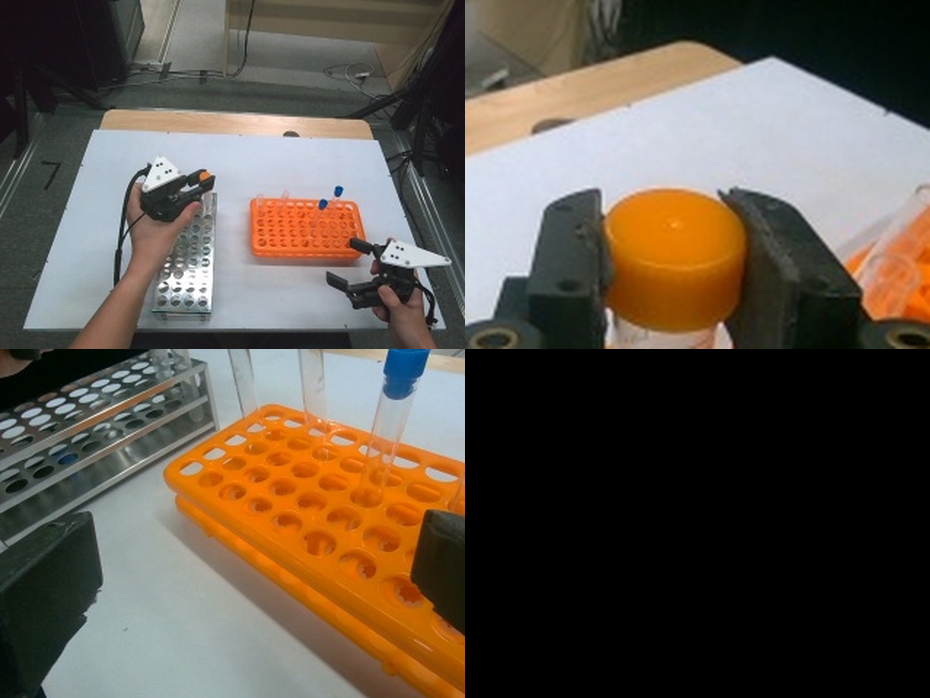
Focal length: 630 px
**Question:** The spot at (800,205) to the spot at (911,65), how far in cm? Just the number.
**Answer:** 85

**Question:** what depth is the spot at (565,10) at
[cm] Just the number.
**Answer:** 188

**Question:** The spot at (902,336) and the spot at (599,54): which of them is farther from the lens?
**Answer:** spot at (599,54)

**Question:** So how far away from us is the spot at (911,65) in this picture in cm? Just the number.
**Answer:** 120

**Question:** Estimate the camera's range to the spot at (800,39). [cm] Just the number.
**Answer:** 136

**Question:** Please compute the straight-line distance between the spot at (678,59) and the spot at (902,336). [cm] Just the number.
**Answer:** 60

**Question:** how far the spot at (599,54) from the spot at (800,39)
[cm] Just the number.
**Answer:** 71

